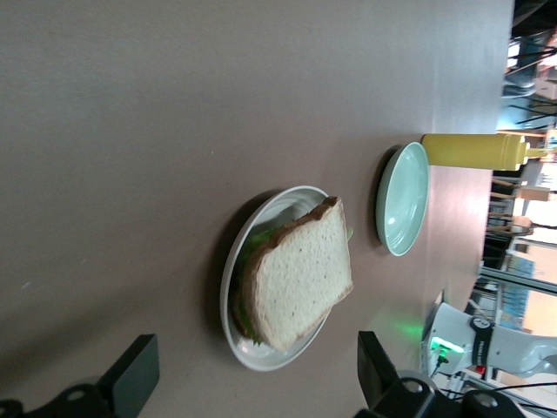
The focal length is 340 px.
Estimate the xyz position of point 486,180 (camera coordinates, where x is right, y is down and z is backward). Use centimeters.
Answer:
(78.4, -12.3, -128.3)

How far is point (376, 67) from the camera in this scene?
18.83 inches

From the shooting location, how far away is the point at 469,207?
3.700ft

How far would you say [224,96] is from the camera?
0.29 m

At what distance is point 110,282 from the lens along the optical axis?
0.23 metres

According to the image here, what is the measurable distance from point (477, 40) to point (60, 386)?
1.09m

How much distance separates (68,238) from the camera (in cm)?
21.0

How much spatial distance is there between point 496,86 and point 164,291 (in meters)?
1.33

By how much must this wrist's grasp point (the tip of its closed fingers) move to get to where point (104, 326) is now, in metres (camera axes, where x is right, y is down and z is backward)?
(-0.115, 0.018, -0.072)

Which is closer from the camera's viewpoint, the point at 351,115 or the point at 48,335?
the point at 48,335

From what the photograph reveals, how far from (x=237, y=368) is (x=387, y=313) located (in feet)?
1.34

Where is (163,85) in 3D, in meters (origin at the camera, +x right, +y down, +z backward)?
(-0.086, -0.092, -0.243)

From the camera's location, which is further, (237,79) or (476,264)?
(476,264)

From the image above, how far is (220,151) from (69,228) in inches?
5.15

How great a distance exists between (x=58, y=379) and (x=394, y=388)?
22.0 cm

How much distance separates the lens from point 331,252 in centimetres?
36.6

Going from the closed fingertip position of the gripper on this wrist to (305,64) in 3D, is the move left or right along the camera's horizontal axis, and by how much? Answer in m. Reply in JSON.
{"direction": "right", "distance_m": 0.036}

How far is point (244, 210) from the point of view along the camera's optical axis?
0.33m

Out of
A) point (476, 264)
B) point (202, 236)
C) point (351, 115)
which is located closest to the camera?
point (202, 236)

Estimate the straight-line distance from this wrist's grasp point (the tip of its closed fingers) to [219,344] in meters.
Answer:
0.18

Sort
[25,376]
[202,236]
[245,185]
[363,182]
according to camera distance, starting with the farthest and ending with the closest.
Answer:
[363,182] > [245,185] > [202,236] > [25,376]

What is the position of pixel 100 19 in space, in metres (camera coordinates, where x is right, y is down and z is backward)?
(-0.111, -0.119, -0.205)

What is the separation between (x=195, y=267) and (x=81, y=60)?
17.2 centimetres

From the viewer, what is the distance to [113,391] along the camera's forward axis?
0.11 meters

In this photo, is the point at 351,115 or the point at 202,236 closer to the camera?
the point at 202,236

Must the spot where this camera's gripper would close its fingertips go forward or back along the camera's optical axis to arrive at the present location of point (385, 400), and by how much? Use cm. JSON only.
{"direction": "back", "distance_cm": 6.5}

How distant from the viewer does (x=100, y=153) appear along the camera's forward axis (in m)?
0.22
